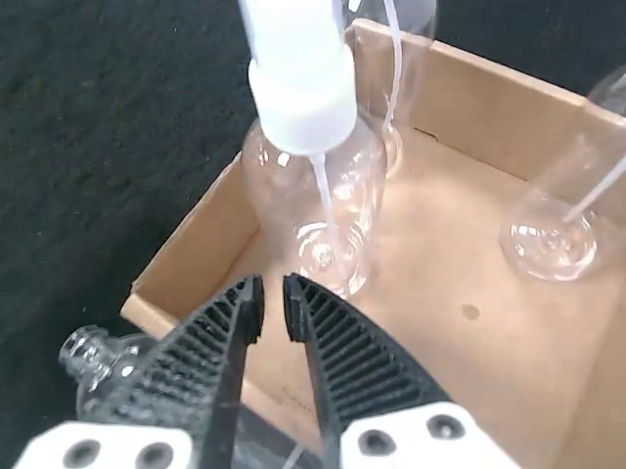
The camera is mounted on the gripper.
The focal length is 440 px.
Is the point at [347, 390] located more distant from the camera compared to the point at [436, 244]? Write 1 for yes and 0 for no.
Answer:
0
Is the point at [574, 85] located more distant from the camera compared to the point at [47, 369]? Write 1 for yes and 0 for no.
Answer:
1
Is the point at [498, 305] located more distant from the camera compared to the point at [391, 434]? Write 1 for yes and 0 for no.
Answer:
1
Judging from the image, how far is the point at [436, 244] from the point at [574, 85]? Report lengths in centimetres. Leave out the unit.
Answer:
11.7
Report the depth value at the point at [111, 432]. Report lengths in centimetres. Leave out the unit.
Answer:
7.6
